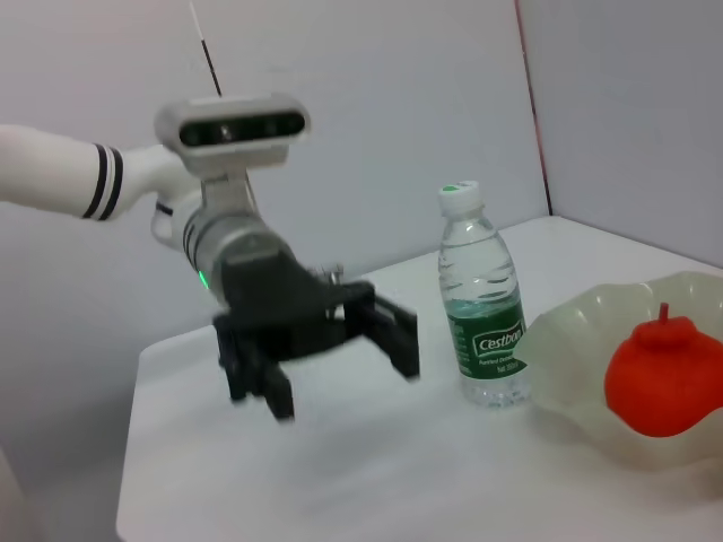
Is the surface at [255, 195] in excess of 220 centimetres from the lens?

nope

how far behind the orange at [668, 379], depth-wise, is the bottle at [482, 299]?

about 7.2 centimetres

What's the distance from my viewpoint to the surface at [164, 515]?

about 53.3 centimetres

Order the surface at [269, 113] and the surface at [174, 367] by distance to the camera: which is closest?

the surface at [269, 113]

